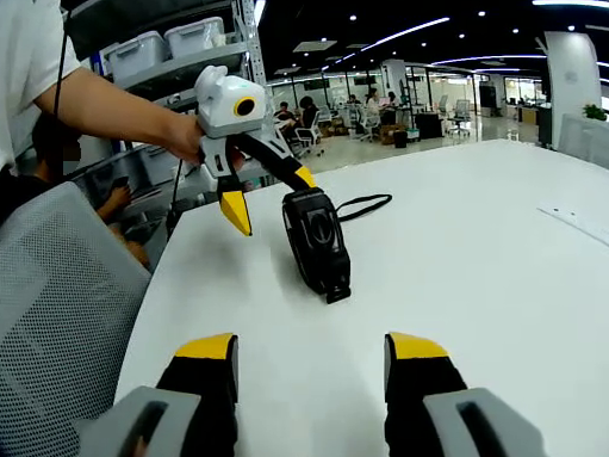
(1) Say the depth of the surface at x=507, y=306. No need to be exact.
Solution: Estimated at 16 cm.
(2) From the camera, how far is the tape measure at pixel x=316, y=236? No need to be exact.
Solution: Roughly 21 cm from the viewpoint.
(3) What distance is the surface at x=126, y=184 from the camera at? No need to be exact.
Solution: Estimated at 98 cm.
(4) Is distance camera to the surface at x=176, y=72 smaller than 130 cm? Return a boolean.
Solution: true
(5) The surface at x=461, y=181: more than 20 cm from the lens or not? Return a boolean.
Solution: true
